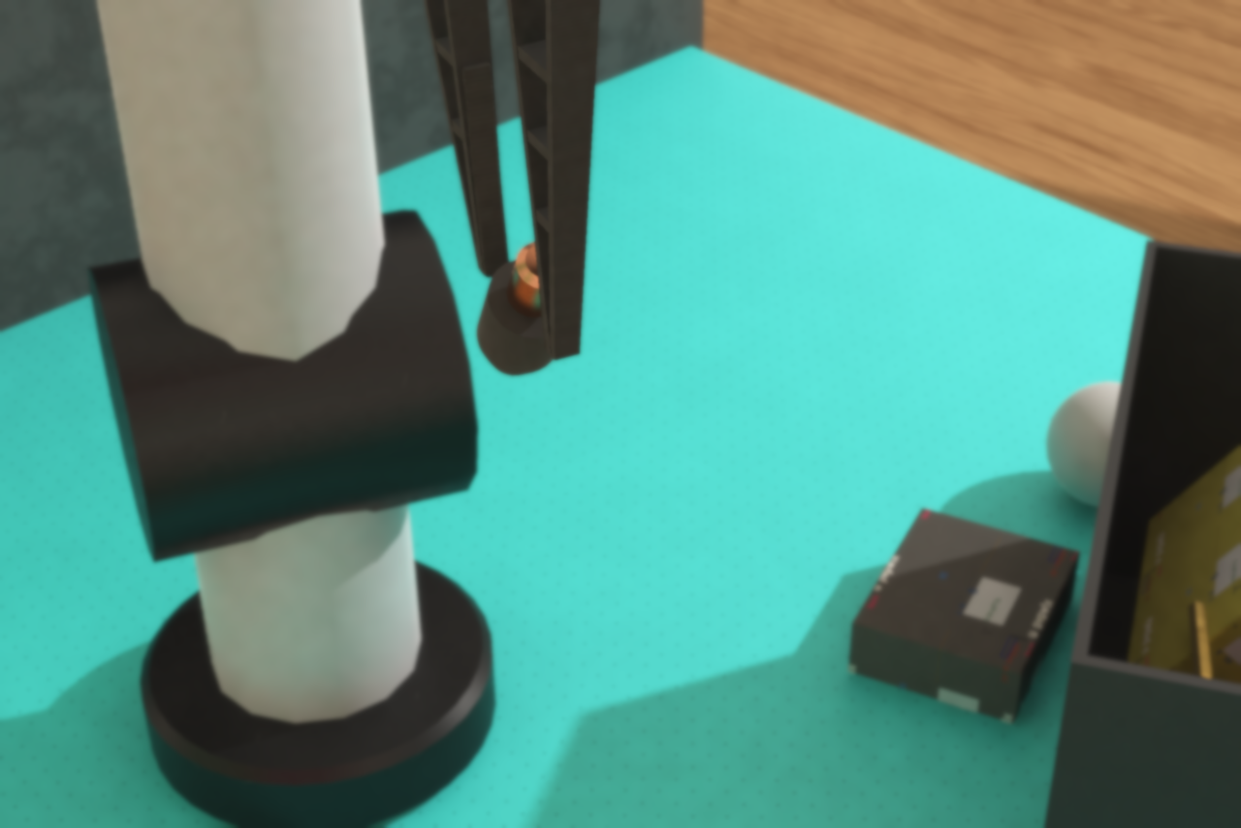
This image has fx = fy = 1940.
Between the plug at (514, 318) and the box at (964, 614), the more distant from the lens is the box.
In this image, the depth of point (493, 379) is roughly 100.2 cm.
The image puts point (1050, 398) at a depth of 98.4 cm.
